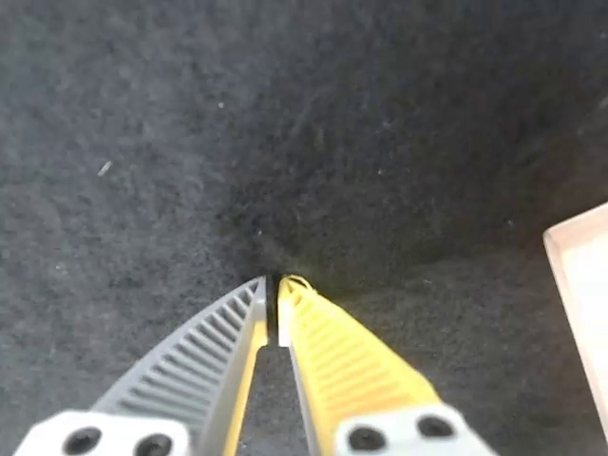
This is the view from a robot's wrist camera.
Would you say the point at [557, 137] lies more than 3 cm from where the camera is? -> Yes
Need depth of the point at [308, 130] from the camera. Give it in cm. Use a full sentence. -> The point at [308, 130] sits 8.3 cm from the camera.
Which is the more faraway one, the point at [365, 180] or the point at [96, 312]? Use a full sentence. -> Of the point at [365, 180] and the point at [96, 312], the one with the larger depth is the point at [96, 312].
